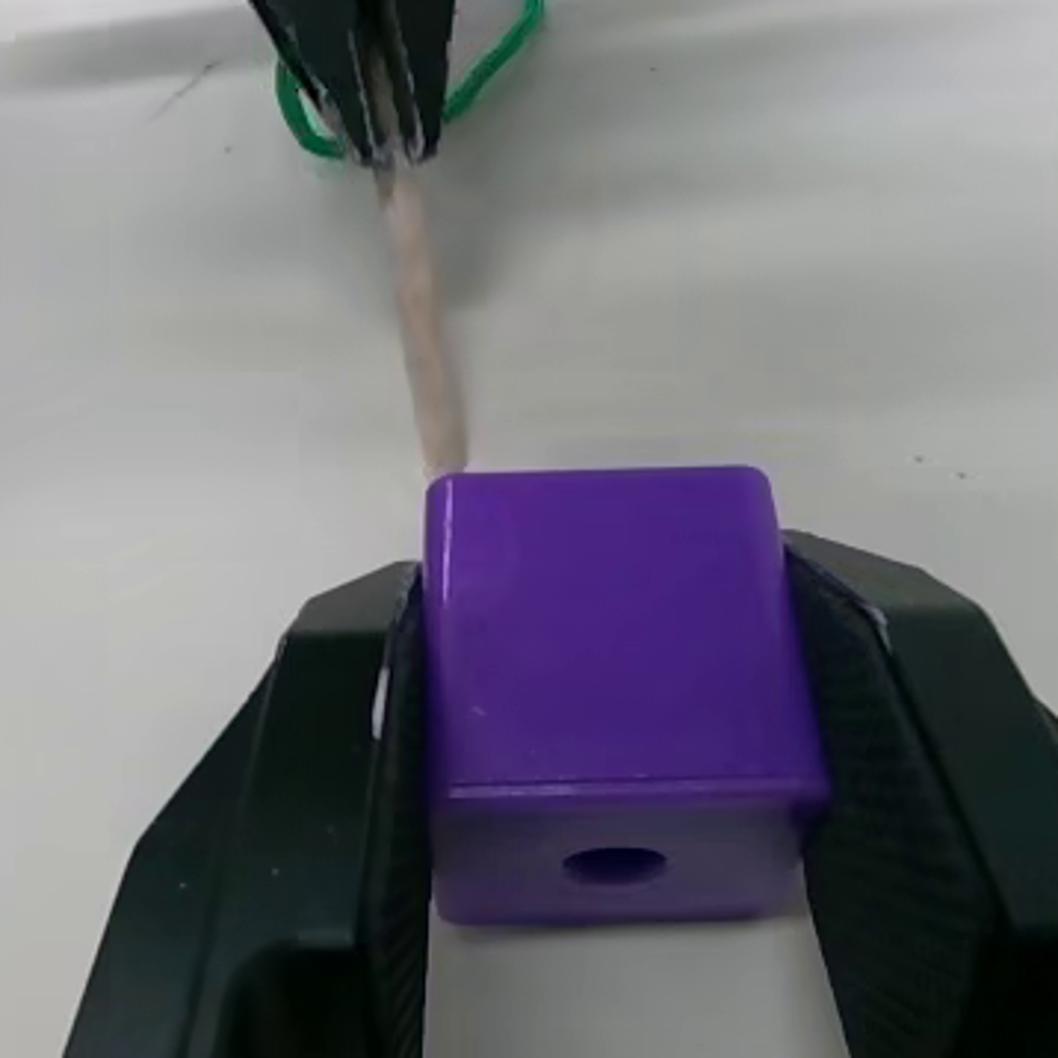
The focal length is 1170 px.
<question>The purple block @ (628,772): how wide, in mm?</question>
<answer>Best guess: 26 millimetres.</answer>
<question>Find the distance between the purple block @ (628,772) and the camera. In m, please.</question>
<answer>The depth is 0.077 metres.</answer>
